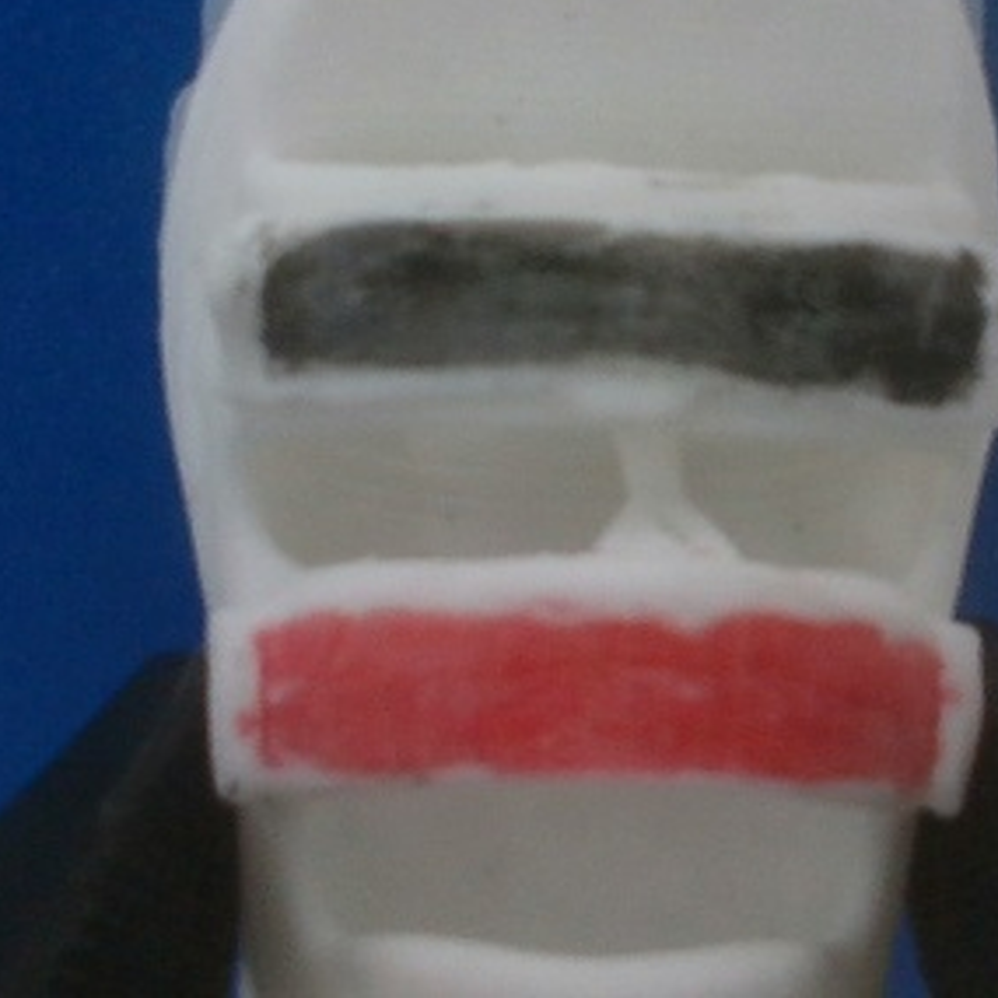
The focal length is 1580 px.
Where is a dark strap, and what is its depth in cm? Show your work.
Location: (618, 309)
Edges: (261, 288), (988, 326)
Apparent span = √((988 − 261)² + (326 − 288)²) = 728 px
Real span ≈ 4.3 cm
Distance = focal length × real span ÷ apparent span = 1580 × 4.3 ÷ 728 = 9.3 cm
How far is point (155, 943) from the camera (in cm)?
9.7
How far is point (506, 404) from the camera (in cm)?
9.0
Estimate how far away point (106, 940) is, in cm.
8.8
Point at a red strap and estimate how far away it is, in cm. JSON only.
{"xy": [593, 698], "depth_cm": 8.7}
